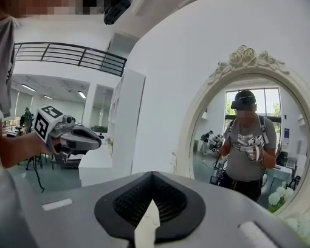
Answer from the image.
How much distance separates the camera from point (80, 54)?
Approximately 2.34 metres

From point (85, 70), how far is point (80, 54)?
Approximately 0.78 metres

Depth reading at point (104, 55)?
Approximately 2.91 metres

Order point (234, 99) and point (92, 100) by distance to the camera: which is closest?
Point (234, 99)

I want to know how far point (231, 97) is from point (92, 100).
Approximately 3.34 metres

